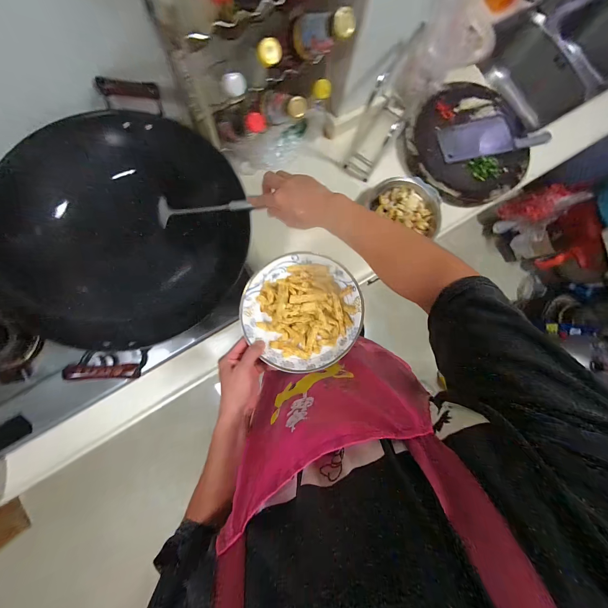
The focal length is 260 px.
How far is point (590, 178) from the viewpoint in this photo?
1.179 meters

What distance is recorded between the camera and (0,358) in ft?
1.858

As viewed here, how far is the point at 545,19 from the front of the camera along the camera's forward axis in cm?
92.1

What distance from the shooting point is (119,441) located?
5.547 ft

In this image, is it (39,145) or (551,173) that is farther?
(551,173)

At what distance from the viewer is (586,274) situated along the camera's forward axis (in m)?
1.391

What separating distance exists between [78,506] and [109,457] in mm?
265

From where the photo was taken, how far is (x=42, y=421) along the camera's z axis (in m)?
0.635

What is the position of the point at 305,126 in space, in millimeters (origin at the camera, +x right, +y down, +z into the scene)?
(5, -489, 707)

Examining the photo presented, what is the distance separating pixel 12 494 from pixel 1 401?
0.745 feet

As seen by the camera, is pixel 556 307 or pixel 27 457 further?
pixel 556 307

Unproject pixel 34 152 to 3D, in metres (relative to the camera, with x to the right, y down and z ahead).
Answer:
(-0.477, -0.267, 0.454)

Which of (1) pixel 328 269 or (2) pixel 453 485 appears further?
(1) pixel 328 269

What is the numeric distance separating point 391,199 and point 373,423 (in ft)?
2.090

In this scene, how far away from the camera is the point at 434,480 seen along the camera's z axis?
7.37 inches

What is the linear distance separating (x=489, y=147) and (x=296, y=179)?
717 millimetres

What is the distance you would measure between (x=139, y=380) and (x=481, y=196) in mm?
1172

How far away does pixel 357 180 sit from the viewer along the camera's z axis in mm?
748

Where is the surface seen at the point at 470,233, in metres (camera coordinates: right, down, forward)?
(1.078, -0.461, 1.669)

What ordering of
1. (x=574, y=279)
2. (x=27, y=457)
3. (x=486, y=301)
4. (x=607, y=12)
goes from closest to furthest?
(x=486, y=301) < (x=27, y=457) < (x=607, y=12) < (x=574, y=279)

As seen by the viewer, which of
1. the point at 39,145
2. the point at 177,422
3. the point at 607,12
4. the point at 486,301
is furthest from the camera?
the point at 177,422

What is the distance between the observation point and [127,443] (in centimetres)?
174.0

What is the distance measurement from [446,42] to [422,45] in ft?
0.284
